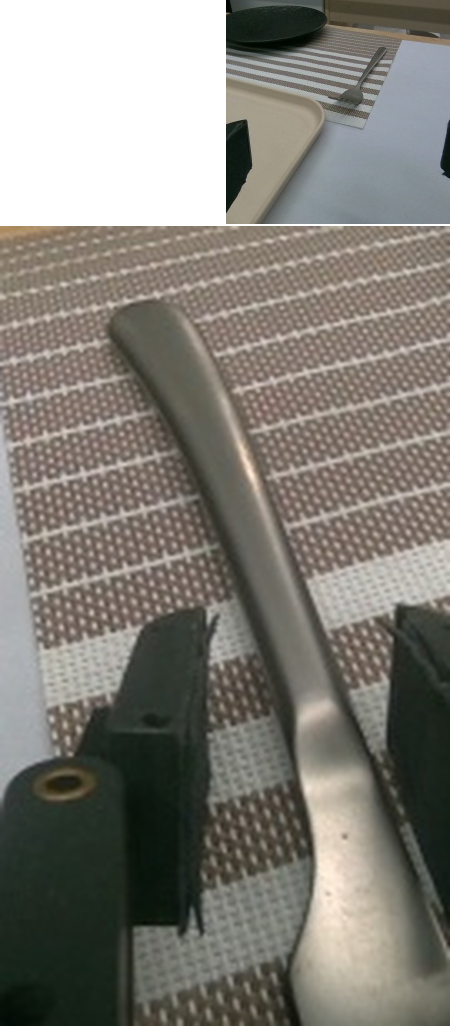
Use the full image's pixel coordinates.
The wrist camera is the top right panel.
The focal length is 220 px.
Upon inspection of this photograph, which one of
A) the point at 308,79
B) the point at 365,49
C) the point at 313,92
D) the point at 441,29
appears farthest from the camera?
the point at 441,29

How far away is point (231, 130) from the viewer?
0.254 ft

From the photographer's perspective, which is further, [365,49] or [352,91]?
[365,49]

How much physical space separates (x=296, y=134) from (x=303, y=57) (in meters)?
0.162

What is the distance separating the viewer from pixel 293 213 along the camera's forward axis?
5.51 inches

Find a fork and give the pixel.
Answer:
[369,67]

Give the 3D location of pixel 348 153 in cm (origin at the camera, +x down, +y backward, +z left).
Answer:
(3.5, -18.2, -0.8)

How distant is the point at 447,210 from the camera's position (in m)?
0.147

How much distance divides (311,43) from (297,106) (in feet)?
0.593

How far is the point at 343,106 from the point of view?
23.1 centimetres

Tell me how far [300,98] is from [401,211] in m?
0.135

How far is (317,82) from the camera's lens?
26.6cm

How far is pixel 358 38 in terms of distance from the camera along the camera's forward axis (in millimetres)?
385

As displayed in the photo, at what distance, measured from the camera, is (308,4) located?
1424 mm

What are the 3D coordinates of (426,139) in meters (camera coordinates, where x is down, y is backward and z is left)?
(0.025, -0.197, -0.079)

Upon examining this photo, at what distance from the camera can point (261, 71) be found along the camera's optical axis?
28.5 centimetres

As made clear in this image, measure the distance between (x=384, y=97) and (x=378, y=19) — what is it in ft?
4.179

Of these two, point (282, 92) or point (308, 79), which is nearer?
point (282, 92)
